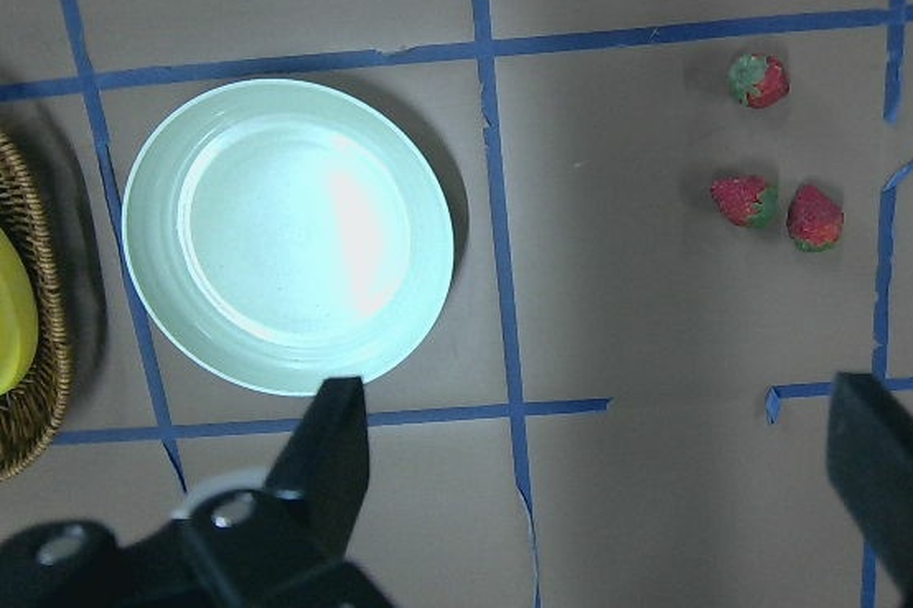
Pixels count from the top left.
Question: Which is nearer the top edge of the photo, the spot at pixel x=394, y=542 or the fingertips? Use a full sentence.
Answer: The fingertips are closer to the top edge than the spot at pixel x=394, y=542.

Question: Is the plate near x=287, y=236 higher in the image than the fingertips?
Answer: Yes.

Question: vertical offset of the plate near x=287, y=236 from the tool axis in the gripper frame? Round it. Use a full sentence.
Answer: The TCP, moving up or down in the tool frame to center on the plate near x=287, y=236, needs to go 4 cm down.

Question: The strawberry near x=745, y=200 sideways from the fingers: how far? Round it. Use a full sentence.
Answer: In the left-right direction, the strawberry near x=745, y=200 is displaced from the claw by 10 cm right.

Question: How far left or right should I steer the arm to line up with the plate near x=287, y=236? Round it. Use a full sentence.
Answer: The left/right displacement of the plate near x=287, y=236 relative to the tool tip is 17 cm left.

